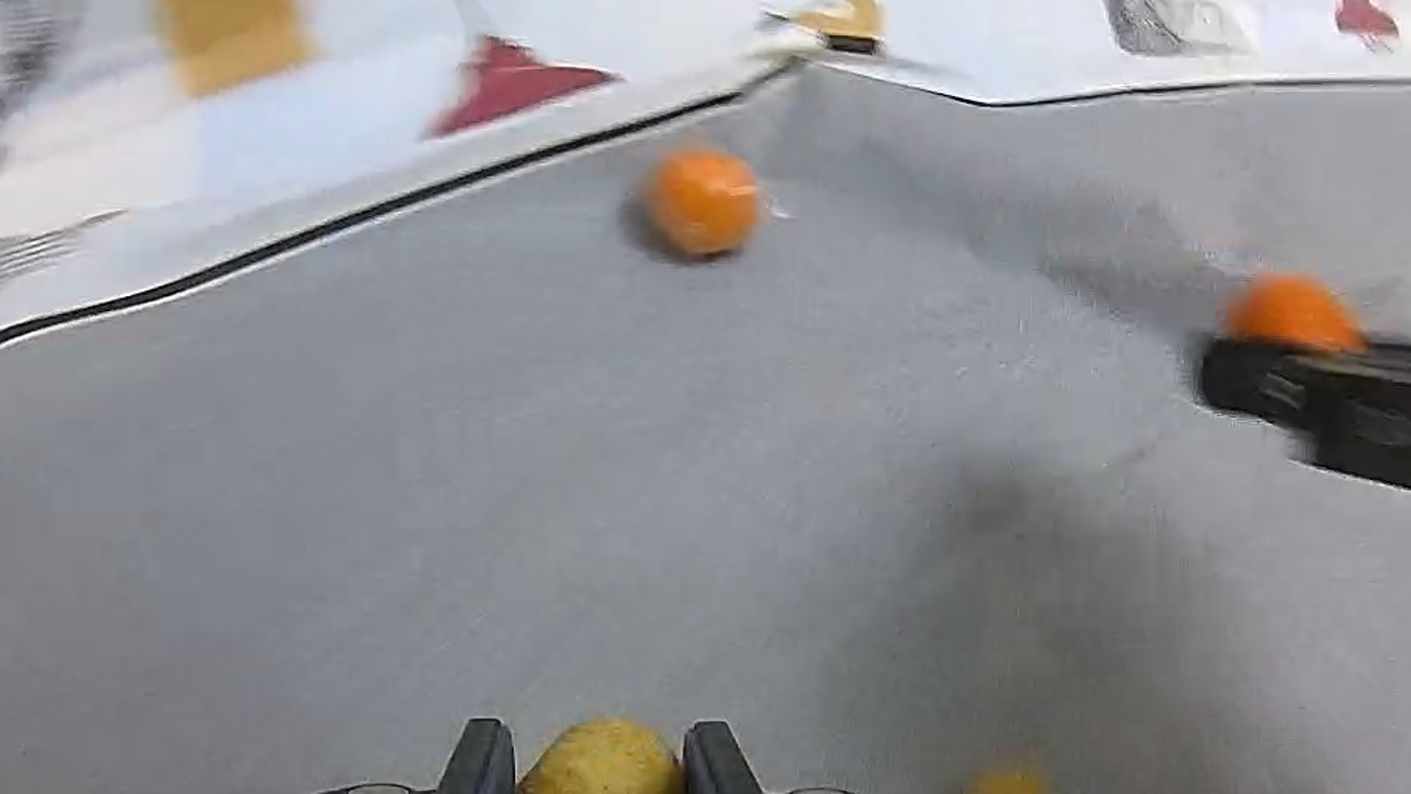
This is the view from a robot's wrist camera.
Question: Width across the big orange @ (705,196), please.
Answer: Somewhere near 4.1 cm.

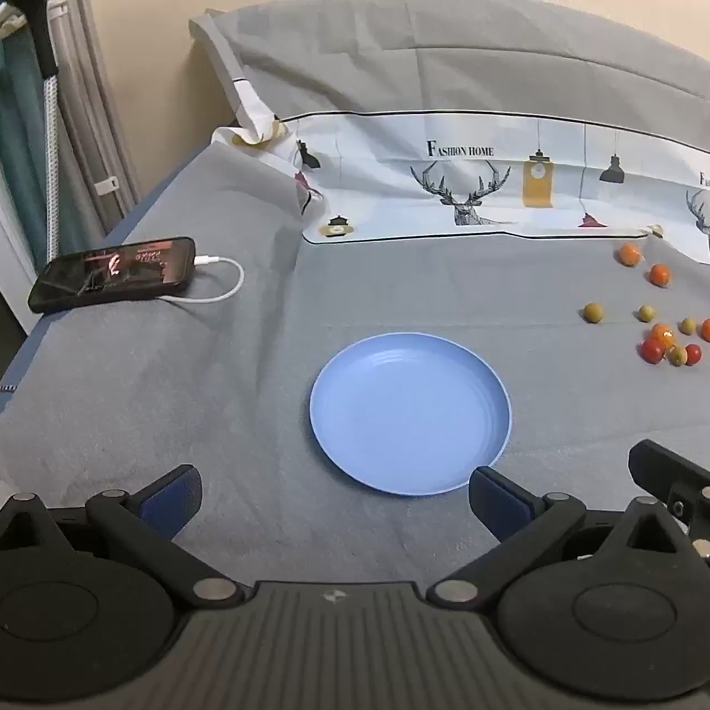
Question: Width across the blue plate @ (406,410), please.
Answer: Somewhere near 20.0 cm.

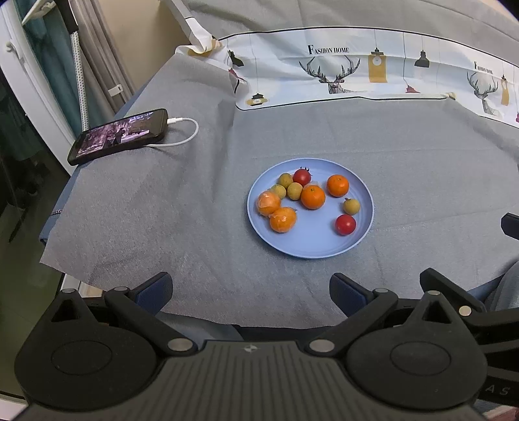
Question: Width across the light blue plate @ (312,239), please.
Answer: Somewhere near 20.1 cm.

